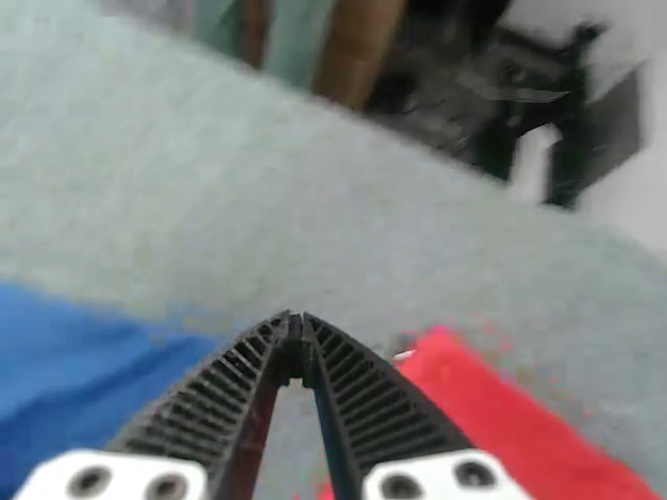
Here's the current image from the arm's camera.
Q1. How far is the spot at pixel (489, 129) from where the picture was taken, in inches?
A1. about 52.9 inches

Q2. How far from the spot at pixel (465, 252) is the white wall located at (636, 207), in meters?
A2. about 0.672 meters

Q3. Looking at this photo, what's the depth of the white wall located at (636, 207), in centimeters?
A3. about 86.9 centimeters

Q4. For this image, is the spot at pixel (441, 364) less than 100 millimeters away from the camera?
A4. no

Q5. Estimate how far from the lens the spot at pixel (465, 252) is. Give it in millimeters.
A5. about 378 millimeters

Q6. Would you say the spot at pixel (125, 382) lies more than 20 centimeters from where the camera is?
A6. yes

